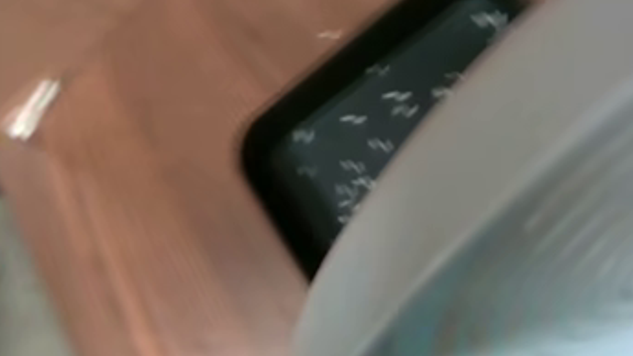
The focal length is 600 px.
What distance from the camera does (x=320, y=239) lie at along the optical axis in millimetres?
381

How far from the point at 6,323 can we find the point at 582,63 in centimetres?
176.0

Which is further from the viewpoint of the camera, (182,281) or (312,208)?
(182,281)

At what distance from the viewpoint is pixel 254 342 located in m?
0.40

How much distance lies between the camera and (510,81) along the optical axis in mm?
63

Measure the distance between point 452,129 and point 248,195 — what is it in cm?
34.4

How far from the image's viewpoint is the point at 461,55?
358mm

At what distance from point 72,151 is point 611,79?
1.531ft

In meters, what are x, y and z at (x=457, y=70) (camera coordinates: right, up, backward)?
(0.083, 0.063, -0.358)

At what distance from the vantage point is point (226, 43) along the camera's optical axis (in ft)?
1.38

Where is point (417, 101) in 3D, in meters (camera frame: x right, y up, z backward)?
(0.060, 0.046, -0.365)

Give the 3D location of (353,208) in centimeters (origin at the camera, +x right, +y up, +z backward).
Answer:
(2.2, -1.9, -37.5)

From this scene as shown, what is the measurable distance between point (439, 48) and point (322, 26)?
0.08 meters

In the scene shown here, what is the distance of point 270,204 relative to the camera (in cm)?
38.8

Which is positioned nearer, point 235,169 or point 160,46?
point 235,169

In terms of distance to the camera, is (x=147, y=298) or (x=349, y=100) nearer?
(x=349, y=100)

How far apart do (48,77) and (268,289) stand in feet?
0.81

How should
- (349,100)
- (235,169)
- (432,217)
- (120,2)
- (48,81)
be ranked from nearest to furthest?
(432,217)
(349,100)
(235,169)
(120,2)
(48,81)

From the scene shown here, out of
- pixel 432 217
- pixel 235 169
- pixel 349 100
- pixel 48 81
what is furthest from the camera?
pixel 48 81

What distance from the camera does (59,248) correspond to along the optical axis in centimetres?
46.3

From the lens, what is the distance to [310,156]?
1.273ft

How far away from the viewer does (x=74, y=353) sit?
450 mm

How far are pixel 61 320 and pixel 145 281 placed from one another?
0.09 m
